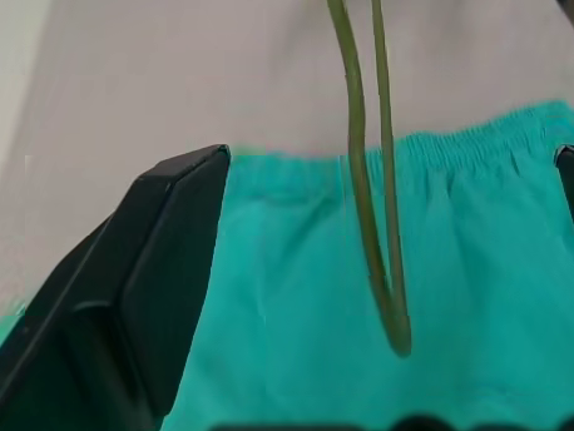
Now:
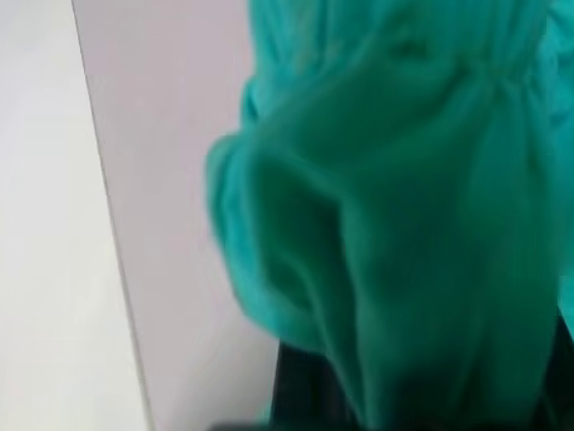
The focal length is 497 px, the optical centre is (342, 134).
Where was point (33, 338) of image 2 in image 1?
out of view
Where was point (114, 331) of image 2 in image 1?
out of view
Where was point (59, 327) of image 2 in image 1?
out of view
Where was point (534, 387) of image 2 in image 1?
on the gripper
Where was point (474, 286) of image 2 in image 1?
on the gripper
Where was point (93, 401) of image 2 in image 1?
out of view
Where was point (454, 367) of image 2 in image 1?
on the gripper
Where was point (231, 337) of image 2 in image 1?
out of view
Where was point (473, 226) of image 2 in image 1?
on the gripper
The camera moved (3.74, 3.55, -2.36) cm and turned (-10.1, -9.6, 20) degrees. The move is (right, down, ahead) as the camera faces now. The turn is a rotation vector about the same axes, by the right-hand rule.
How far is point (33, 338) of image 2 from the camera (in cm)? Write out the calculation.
Same point in image 1: out of view, so can't triangulate
Estimated depth ~ 28.8 cm
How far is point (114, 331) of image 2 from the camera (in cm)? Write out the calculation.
Same point in image 1: out of view, so can't triangulate
Estimated depth ~ 26.8 cm
